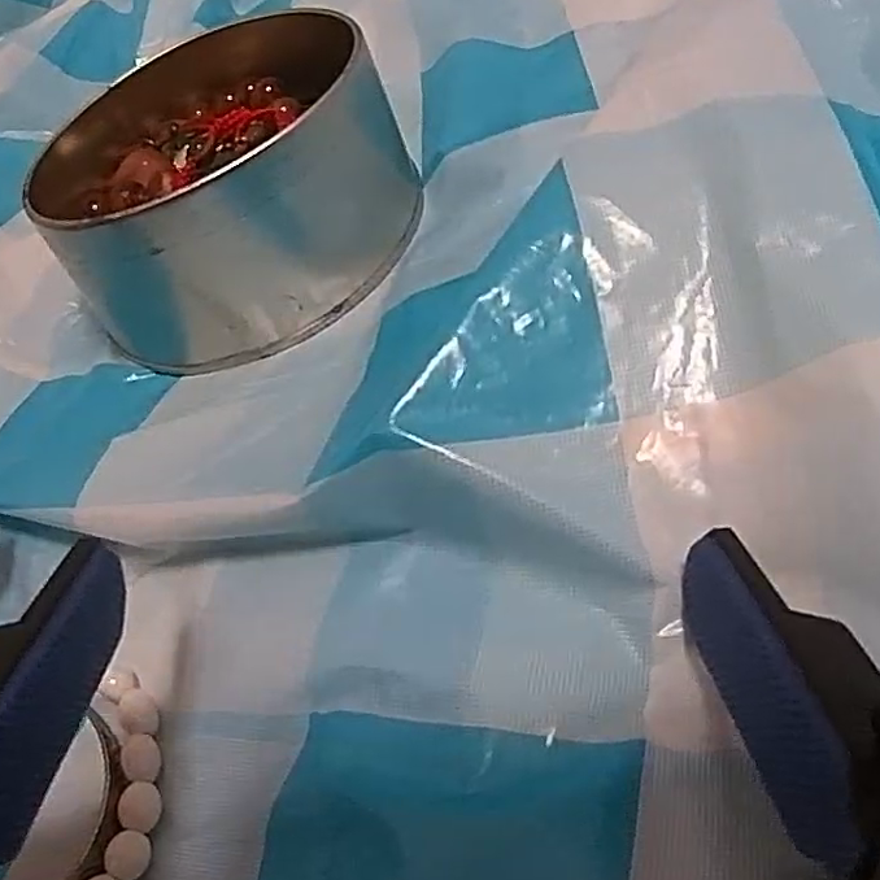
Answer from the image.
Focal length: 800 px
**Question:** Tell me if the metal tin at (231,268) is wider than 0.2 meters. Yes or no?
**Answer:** No.

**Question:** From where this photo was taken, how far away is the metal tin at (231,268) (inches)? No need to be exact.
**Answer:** 7 inches.

